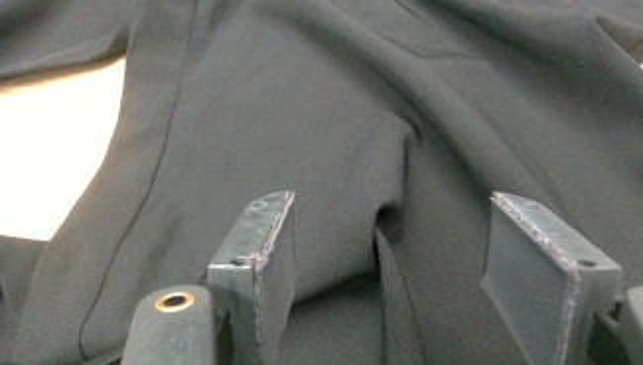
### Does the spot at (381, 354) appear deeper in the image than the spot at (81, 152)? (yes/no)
no

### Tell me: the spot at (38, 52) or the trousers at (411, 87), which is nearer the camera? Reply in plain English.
It's the trousers at (411, 87).

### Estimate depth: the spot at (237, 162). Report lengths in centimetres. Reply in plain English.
Estimated at 19.8 centimeters.

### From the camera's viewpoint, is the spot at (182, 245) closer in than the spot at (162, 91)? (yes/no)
yes

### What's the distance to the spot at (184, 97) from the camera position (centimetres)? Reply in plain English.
Its depth is about 22.5 centimeters.

